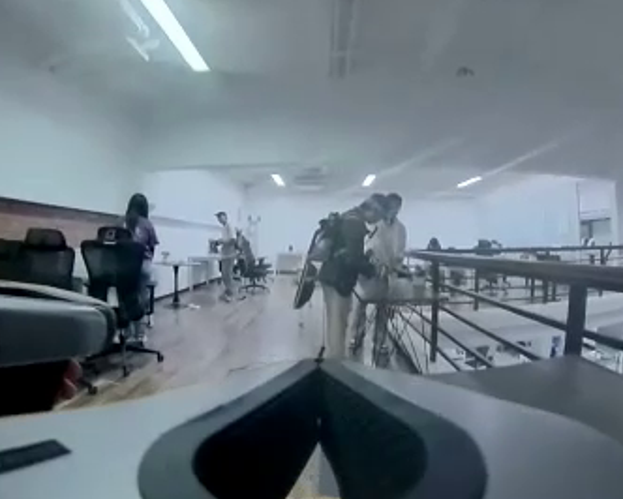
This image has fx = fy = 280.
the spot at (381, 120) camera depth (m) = 3.5
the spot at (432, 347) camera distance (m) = 2.2
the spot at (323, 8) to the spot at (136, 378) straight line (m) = 3.8
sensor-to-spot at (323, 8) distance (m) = 2.3
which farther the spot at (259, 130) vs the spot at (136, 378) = spot at (259, 130)
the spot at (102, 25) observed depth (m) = 2.0
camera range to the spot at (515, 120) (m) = 3.2
